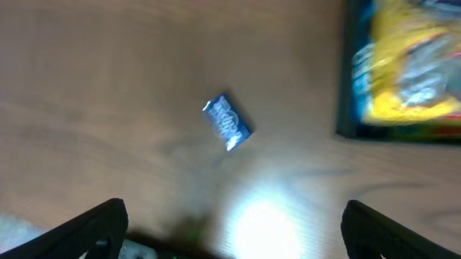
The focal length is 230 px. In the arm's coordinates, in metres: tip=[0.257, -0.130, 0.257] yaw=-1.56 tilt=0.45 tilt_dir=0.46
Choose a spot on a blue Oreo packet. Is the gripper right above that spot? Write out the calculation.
Blue Oreo packet: pixel (229, 125)
Going straight down, the gripper lands at: (267, 143)
Offset right in the image ≈ -0.056 m
Offset up in the image ≈ 0.027 m
Image right, in the arm's axes = (cos(yaw), sin(yaw)) = (cos(-1.56), sin(-1.56)) = (0.011, -1.000)
Image up, in the arm's axes = (-sin(yaw), cos(yaw)) = (1.000, 0.011)
Move = offset right · image right + offset up · image up = -0.056 · (0.011, -1.000) + 0.027 · (1.000, 0.011) = (0.026, 0.056) m
Target = tip + move = (0.257, -0.130) + (0.026, 0.056) = (0.283, -0.074) m
Distance to move = √(0.026² + 0.056²) = 0.062 m
Lined up (within 0.02 m)? 0.062 ≥ 0.02, so no
